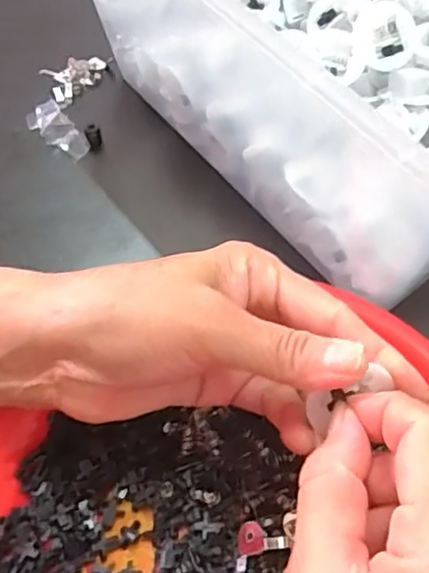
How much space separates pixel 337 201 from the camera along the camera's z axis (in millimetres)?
289

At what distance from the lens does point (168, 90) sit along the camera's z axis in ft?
1.160

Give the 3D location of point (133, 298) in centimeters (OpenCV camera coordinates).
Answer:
(-2.7, 0.4, 21.4)

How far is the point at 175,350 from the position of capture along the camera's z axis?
0.212 m

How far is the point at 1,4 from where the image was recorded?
1.481 feet

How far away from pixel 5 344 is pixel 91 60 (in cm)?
25.7

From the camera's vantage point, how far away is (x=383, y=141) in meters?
0.194

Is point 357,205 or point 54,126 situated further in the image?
point 54,126

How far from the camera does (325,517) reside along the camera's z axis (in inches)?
7.27

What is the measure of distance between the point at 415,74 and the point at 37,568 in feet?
0.916

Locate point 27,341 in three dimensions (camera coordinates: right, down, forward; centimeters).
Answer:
(-6.4, 1.8, 22.3)

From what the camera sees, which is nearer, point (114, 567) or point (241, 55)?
point (114, 567)

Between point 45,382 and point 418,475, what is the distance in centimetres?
13.5

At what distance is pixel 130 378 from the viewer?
22.0 cm

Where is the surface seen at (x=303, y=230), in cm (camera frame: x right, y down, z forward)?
(4.8, -3.0, 31.9)

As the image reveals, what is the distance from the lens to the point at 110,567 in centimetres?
25.7

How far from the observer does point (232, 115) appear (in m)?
0.317

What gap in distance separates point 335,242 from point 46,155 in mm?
189

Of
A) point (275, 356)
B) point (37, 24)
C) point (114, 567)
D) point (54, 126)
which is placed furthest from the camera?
point (37, 24)

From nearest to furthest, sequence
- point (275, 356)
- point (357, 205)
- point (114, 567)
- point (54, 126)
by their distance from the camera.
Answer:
point (275, 356)
point (114, 567)
point (357, 205)
point (54, 126)

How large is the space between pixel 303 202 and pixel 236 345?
11.6 cm

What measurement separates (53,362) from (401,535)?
13.0 cm

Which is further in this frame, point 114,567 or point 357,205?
point 357,205
